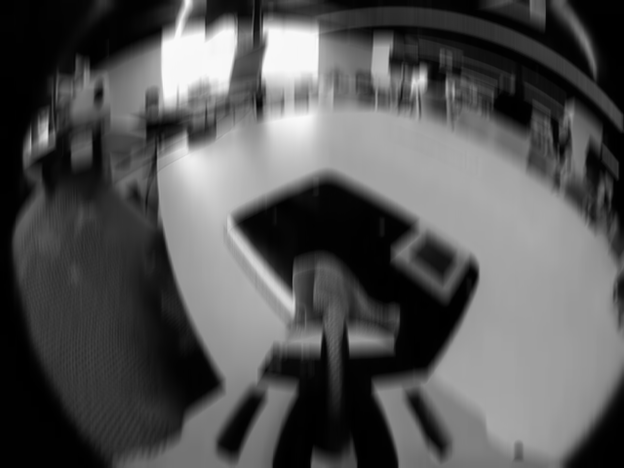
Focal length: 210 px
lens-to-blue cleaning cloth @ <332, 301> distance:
0.12 metres
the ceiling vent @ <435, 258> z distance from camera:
0.17 metres
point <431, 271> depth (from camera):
0.16 metres
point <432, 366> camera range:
0.10 metres
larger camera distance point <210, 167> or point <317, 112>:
point <317, 112>
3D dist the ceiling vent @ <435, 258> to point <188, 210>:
0.29 metres
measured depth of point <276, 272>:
0.16 metres
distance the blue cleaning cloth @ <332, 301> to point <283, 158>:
0.29 metres
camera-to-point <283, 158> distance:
0.33 metres
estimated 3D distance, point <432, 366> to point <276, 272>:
0.14 metres
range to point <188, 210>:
0.23 metres
